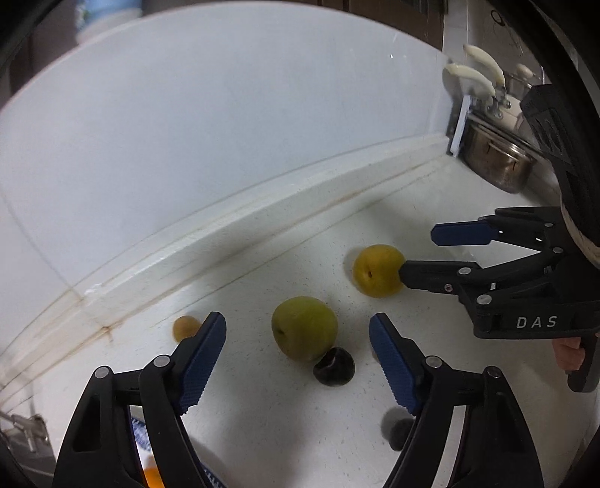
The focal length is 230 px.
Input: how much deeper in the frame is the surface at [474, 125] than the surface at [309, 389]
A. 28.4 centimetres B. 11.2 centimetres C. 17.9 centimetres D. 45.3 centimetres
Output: C
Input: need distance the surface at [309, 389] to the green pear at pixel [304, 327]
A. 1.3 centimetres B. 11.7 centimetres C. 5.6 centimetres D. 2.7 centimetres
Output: C
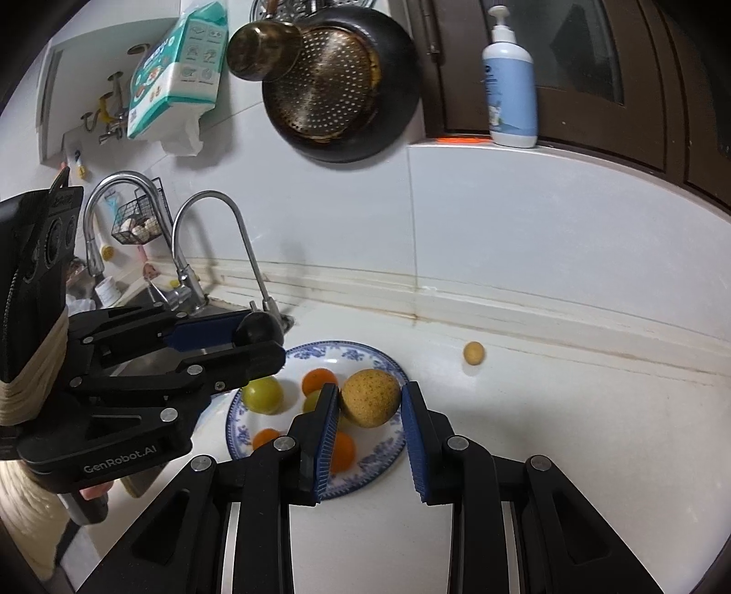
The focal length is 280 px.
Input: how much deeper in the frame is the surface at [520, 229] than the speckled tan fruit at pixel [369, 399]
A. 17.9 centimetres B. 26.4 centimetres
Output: A
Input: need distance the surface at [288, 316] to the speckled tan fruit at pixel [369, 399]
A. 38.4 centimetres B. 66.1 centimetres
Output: A
